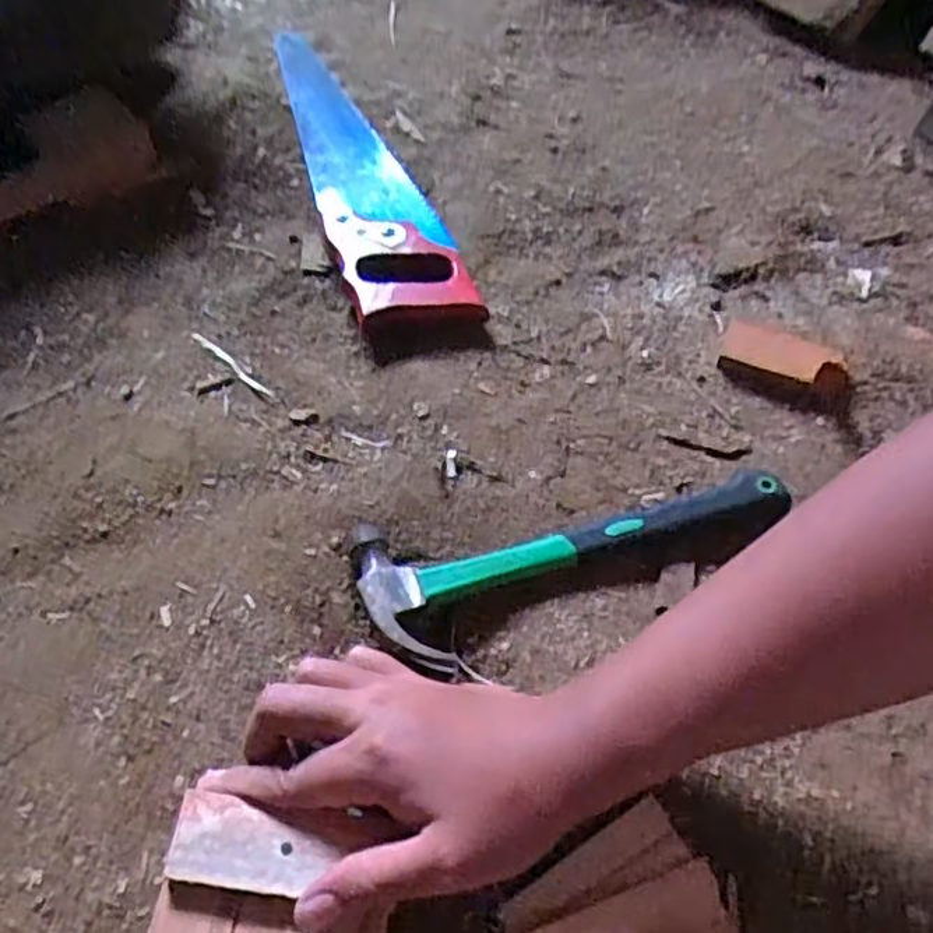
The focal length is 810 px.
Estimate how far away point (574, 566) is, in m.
0.453
